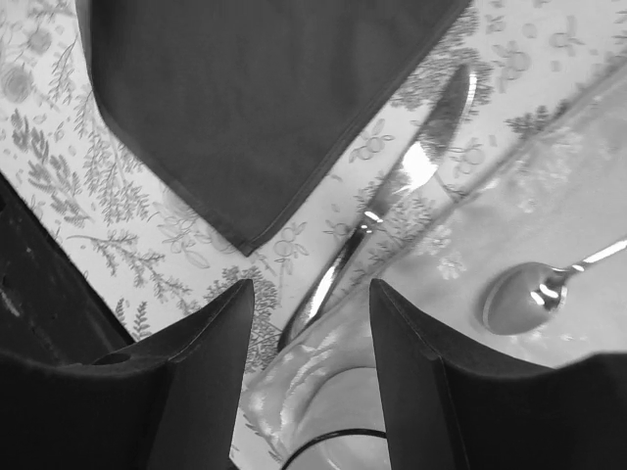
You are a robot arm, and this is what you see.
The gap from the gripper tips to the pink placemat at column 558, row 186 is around 16.5 centimetres.
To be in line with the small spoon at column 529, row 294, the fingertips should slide 12.6 centimetres right.
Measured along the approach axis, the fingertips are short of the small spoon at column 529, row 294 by 3.7 centimetres.
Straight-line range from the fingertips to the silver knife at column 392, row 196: 12.0 centimetres.
